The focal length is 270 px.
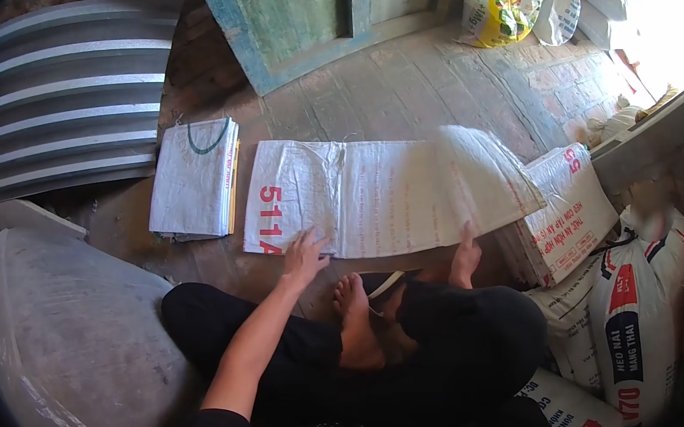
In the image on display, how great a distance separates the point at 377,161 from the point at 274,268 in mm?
402

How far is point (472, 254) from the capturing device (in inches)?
19.66

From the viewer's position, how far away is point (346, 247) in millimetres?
674

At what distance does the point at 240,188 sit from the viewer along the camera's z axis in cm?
72.7

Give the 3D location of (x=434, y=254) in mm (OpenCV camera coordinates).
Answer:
(237, 107, 650)

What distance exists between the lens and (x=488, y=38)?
0.701 m

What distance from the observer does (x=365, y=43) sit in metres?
0.743

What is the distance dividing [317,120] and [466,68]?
56.2 cm

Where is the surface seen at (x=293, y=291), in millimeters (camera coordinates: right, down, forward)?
(-99, 160, 520)

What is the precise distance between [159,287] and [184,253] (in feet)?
0.576

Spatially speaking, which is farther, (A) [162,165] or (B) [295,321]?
(A) [162,165]

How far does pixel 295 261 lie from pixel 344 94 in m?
0.522

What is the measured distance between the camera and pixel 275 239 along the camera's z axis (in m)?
0.679

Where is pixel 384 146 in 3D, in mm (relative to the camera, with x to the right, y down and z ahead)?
(117, -187, 719)

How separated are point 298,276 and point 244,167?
0.382 m

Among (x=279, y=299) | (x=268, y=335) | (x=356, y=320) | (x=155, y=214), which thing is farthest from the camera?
(x=155, y=214)

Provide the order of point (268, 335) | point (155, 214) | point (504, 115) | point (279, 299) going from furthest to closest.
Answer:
point (504, 115) → point (155, 214) → point (279, 299) → point (268, 335)

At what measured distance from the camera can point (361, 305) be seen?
1.891ft

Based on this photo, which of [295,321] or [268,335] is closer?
[268,335]

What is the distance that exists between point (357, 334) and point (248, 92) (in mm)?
775

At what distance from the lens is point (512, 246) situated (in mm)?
551

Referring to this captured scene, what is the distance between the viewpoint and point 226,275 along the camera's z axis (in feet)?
2.227

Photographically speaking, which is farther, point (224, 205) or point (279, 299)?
point (224, 205)
